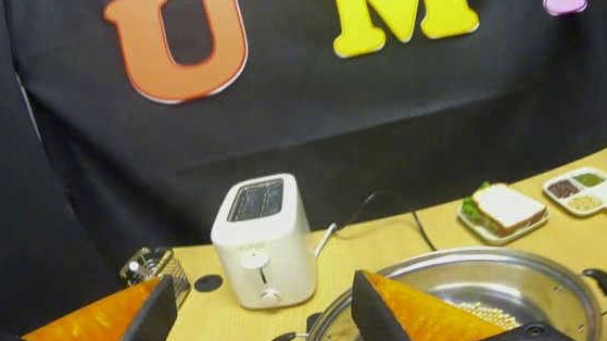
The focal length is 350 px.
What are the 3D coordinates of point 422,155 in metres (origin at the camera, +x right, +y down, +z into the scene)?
(0.257, -0.031, 0.714)

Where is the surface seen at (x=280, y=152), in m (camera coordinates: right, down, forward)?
(-0.046, -0.041, 0.703)

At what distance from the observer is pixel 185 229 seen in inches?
30.31

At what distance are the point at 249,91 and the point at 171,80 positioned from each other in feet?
0.539

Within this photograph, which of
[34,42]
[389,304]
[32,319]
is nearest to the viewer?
[389,304]

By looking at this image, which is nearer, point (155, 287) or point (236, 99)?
point (155, 287)

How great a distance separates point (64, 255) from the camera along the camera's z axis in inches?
24.72

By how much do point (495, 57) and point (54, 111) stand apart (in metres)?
0.991

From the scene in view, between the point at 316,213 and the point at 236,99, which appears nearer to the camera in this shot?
the point at 236,99

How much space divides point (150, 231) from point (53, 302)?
0.319 m

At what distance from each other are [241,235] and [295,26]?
0.458m

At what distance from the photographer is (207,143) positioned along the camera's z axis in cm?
69.0

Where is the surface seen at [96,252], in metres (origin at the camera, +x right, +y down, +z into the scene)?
(-0.491, 0.242, 0.712)

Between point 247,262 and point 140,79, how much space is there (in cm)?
48.0

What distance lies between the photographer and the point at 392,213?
2.473 ft

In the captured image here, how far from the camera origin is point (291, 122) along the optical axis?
2.244 ft

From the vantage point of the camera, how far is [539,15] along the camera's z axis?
0.601 metres

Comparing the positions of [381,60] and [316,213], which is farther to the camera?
[316,213]

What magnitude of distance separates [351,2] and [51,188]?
0.785 m

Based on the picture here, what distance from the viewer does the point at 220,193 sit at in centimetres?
72.4

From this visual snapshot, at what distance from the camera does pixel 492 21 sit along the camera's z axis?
2.025 ft

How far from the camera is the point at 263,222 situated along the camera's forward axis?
44.4cm

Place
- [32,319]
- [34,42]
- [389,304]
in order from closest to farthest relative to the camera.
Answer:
[389,304], [32,319], [34,42]
